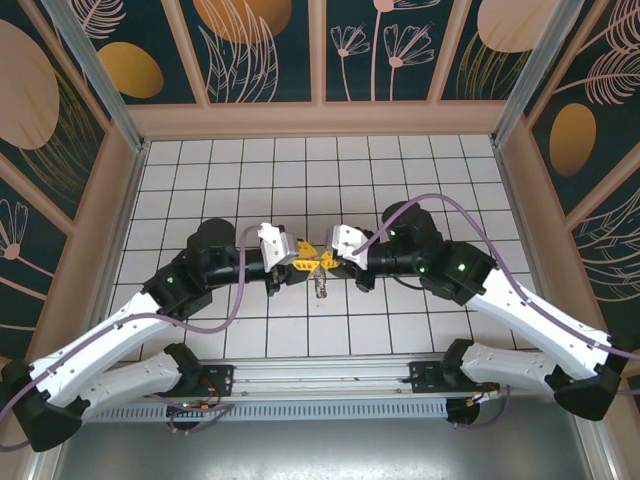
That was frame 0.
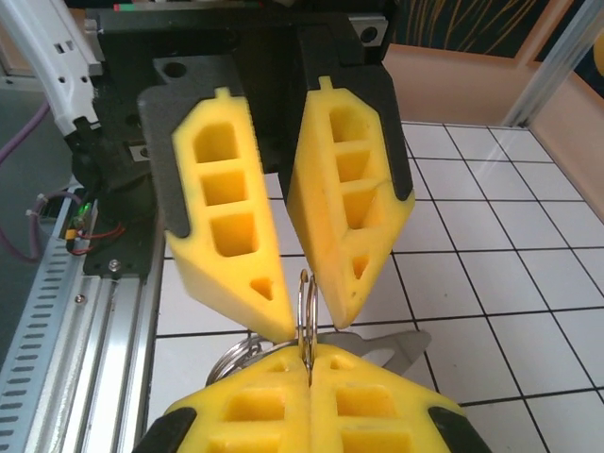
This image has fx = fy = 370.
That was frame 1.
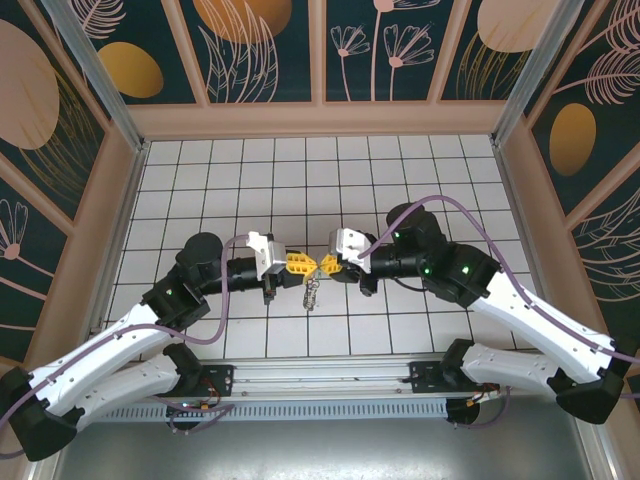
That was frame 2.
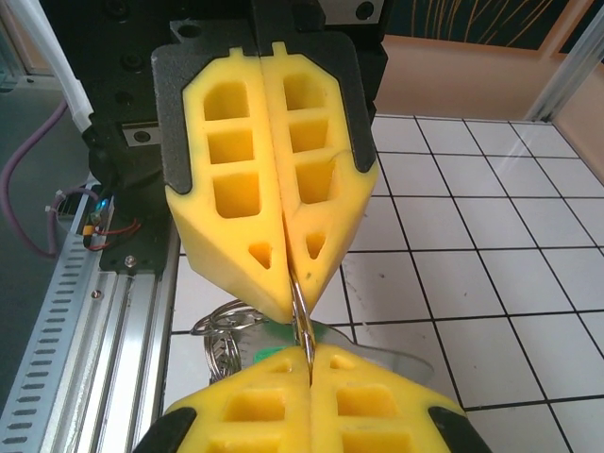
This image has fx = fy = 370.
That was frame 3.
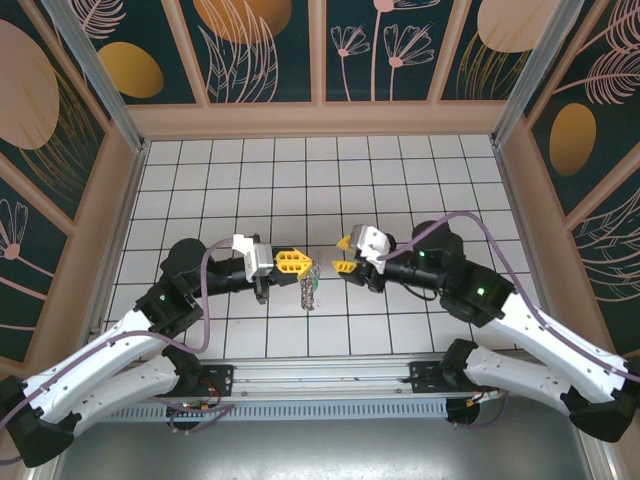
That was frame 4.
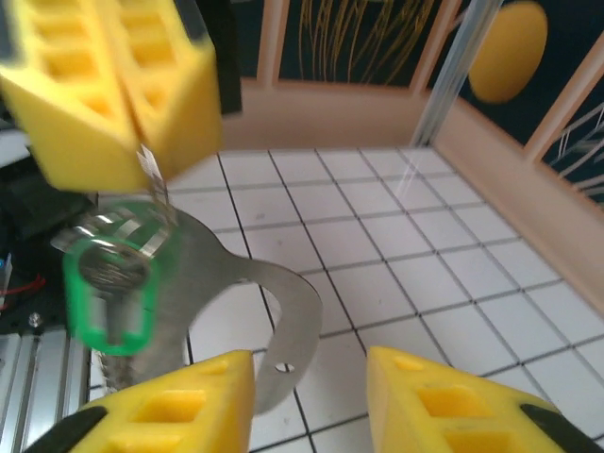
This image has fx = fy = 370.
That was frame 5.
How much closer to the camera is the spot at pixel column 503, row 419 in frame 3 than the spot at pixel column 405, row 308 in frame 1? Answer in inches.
3.2 inches
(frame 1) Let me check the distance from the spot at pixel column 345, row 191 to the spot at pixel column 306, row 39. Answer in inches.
1.8 inches
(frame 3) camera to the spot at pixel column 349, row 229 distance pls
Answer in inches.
3.5 inches
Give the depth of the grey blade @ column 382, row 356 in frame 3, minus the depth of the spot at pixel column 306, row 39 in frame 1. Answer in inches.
11.9 inches
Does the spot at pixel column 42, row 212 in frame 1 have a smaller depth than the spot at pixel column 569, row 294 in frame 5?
yes
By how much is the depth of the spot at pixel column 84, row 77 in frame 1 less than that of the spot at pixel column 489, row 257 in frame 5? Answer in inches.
10.9 inches
